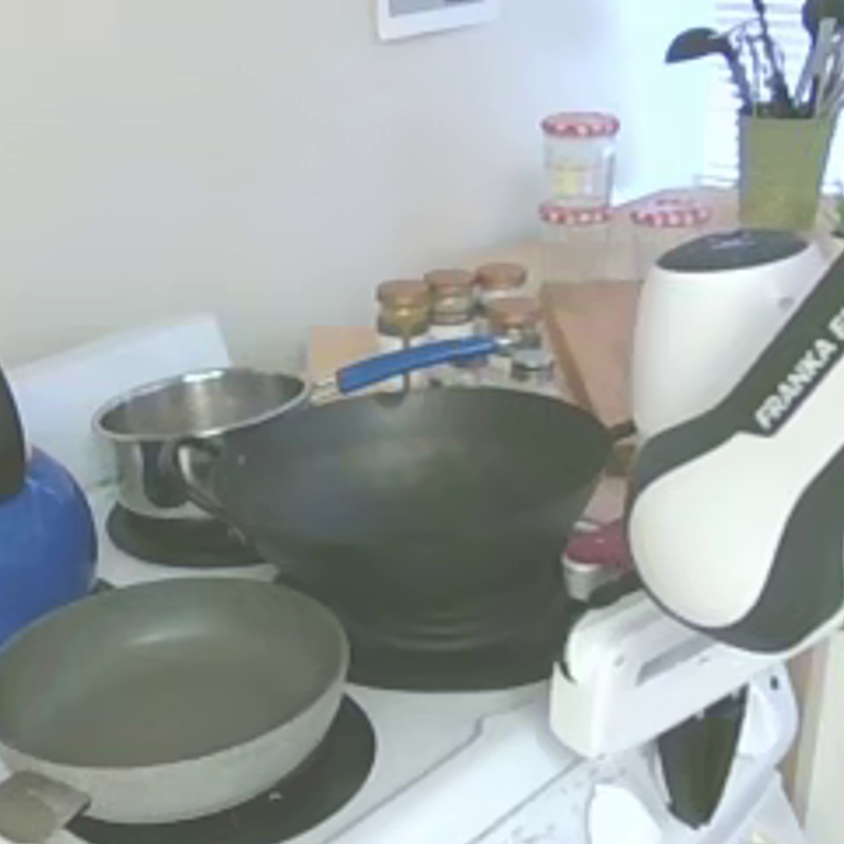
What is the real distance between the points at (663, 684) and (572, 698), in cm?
5.1
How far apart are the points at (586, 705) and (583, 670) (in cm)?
1.8
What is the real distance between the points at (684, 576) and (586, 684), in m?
0.150
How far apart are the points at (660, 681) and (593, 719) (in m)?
0.044
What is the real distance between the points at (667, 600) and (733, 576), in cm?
3.9
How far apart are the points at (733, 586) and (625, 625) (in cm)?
15.2
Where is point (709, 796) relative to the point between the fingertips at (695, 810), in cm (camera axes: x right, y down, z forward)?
0.1, -1.3, -1.9
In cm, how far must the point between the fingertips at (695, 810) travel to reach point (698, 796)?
2.9
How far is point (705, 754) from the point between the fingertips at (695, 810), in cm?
5.5
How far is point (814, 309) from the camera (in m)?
0.485
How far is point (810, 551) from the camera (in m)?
0.510
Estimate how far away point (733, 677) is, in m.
0.731
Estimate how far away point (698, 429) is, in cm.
53.8
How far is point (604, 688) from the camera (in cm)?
67.7
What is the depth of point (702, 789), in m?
0.767
